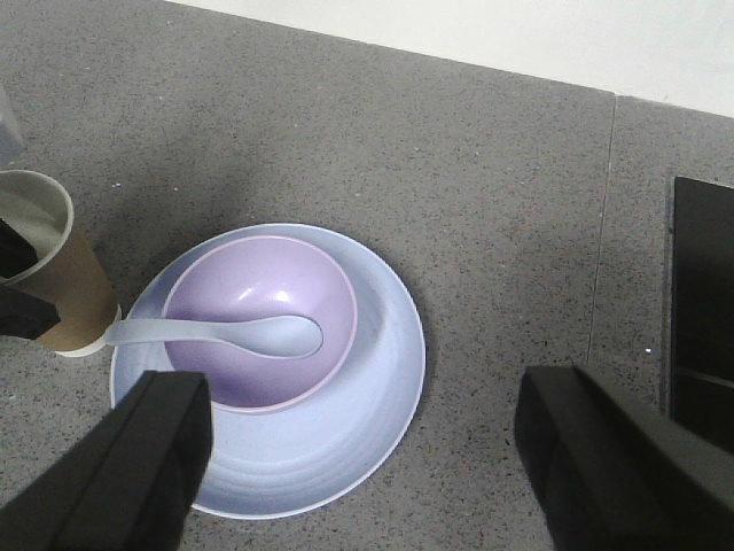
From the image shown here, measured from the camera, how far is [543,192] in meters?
0.524

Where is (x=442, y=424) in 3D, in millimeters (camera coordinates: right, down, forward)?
(52, 118, 404)

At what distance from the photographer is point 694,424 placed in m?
0.404

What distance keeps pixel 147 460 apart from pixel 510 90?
58.4 centimetres

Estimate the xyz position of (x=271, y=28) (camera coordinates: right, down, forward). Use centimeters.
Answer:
(-11.0, -26.1, 65.3)

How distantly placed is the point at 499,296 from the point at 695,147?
0.270 metres

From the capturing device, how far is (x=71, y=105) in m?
0.581

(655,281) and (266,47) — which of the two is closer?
(655,281)

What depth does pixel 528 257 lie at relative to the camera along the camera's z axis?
484mm

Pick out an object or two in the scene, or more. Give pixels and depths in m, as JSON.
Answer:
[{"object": "bowl", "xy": [240, 287], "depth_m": 0.435}, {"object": "spoon", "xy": [219, 333], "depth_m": 0.392}, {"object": "plate", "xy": [380, 380], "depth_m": 0.414}, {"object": "bench", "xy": [482, 150], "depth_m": 0.552}]

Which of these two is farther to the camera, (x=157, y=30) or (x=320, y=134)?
(x=157, y=30)

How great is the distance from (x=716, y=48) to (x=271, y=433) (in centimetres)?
51.9

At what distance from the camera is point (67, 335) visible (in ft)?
1.309

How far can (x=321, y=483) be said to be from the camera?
36.3 centimetres

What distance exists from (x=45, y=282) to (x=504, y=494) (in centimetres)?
31.8

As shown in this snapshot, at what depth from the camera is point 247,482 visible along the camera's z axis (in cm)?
37.1

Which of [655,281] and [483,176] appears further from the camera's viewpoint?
[483,176]

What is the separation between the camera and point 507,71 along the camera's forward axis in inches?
24.23
